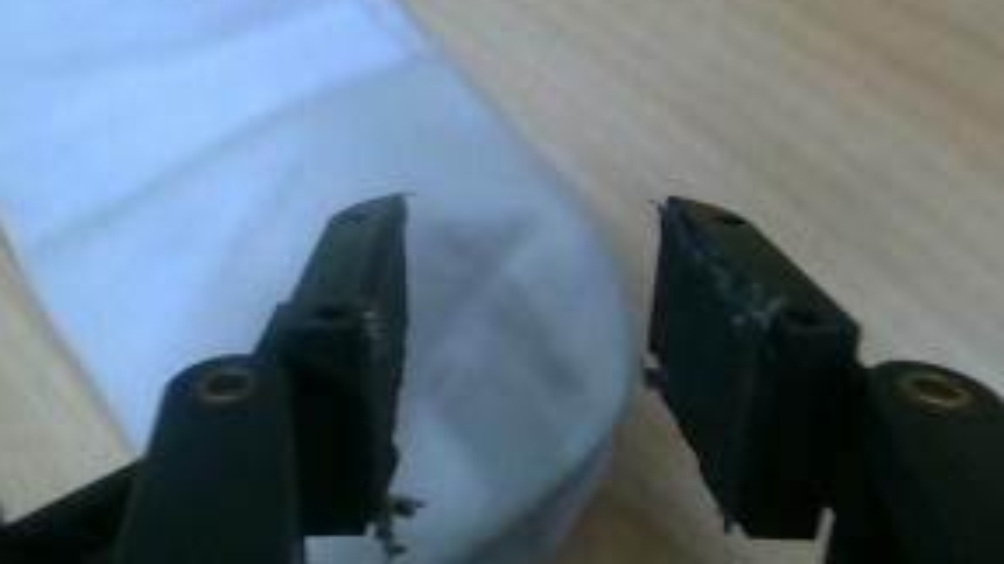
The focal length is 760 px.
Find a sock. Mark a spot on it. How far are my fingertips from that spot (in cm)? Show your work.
Where the fingertips would meet: at (517, 271), depth ≈ 11.2 cm
Sock: at (176, 78), depth ≈ 15.6 cm
Forward = object depth - fingertip depth = 15.6 - 11.2 = 4.4 cm
Right of the fingertips ≈ -6.6 cm
Down from the fingertips ≈ -3.7 cm
Straight-line distance = sqrt(forward^2 + right^2 + down^2) = sqrt(4.4^2 + (-6.6)^2 + (-3.7)^2) = 8.8 cm
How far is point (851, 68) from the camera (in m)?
0.151
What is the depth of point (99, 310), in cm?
14.2
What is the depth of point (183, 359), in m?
0.138
